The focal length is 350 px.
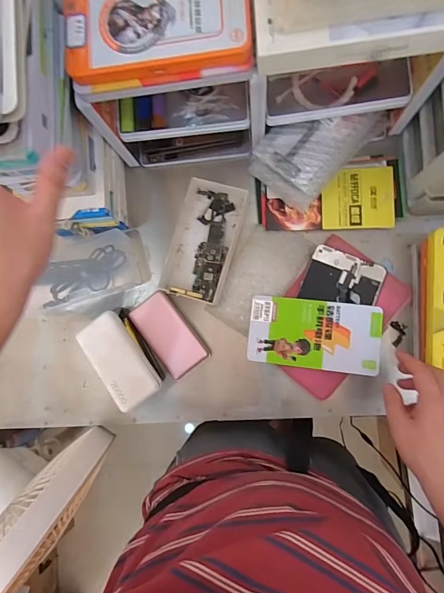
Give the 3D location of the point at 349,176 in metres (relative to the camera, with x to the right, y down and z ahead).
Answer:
(0.191, -0.180, 0.534)

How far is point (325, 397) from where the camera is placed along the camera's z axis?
513 millimetres

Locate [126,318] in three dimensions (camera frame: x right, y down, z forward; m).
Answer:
(-0.149, 0.033, 0.545)

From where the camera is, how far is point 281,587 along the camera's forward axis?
0.27 m

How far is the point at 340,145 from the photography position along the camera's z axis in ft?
1.54

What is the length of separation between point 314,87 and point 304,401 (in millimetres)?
434

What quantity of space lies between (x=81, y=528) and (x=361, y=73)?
5.391ft

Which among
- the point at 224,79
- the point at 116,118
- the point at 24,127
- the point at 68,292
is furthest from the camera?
the point at 68,292

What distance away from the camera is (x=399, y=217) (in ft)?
1.73

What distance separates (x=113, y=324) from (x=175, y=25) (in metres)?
0.37

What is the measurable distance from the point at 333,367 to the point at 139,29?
1.503 ft

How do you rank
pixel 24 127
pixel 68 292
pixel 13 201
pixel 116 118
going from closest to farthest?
pixel 13 201 → pixel 24 127 → pixel 116 118 → pixel 68 292

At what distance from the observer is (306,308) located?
0.50 meters

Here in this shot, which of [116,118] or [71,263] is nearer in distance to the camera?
[116,118]

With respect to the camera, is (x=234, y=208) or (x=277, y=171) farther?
(x=234, y=208)

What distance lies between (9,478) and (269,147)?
61.2 centimetres

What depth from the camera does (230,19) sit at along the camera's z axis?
34.6 cm

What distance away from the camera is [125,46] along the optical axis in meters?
0.35

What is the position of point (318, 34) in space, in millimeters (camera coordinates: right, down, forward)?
(89, -242, 325)

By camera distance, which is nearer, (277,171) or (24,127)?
(24,127)

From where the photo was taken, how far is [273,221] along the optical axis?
1.783 ft

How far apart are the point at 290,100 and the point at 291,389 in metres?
0.40

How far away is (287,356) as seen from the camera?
1.635 ft
